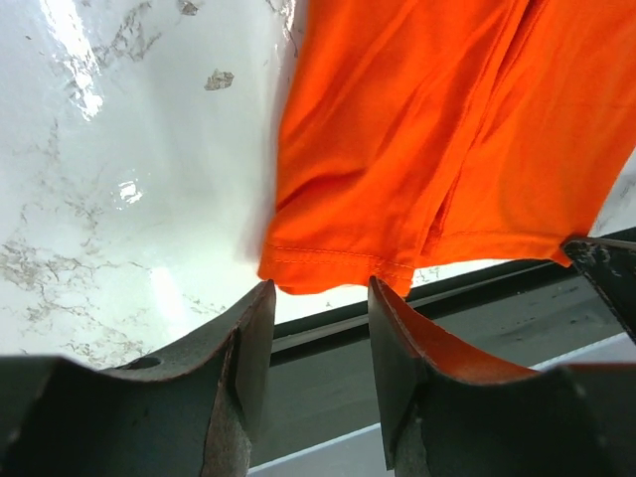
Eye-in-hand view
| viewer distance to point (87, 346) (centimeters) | 19.3 |
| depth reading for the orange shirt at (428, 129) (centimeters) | 18.2 |
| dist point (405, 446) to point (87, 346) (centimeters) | 17.7 |
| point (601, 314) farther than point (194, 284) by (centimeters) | 16.9 |
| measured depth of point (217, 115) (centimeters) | 15.1 |
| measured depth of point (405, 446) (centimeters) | 7.9 |
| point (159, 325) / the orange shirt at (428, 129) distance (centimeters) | 16.6 |
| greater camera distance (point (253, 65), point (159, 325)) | point (159, 325) |
